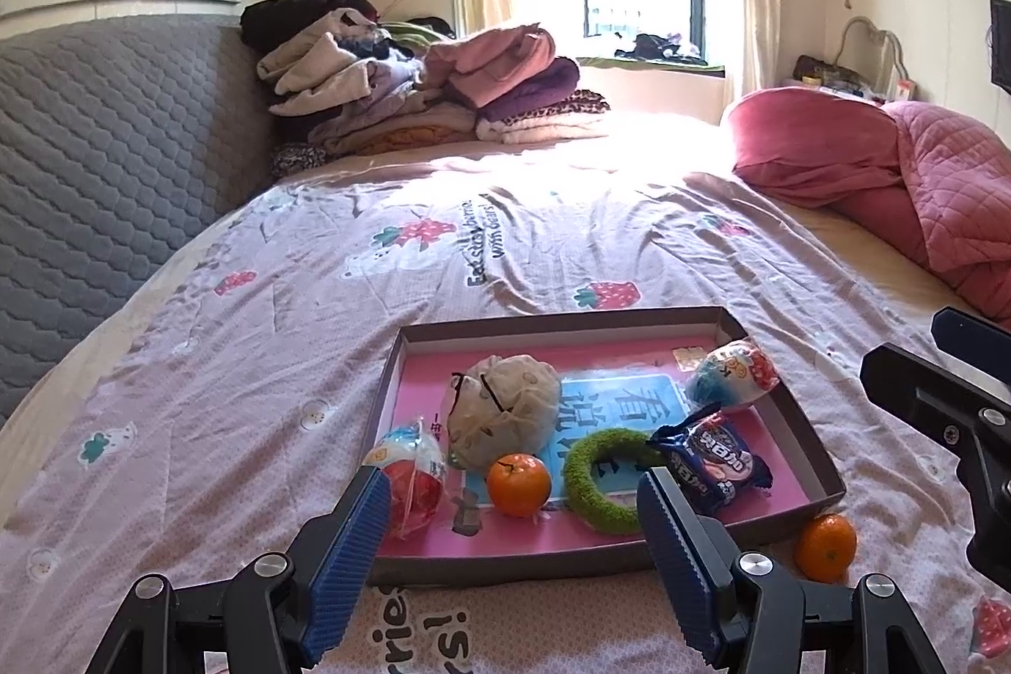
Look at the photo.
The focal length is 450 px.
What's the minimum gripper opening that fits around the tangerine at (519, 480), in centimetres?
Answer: 3.8
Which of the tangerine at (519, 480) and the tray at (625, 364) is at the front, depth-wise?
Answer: tangerine
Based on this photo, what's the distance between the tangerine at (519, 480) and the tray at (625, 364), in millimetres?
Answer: 167
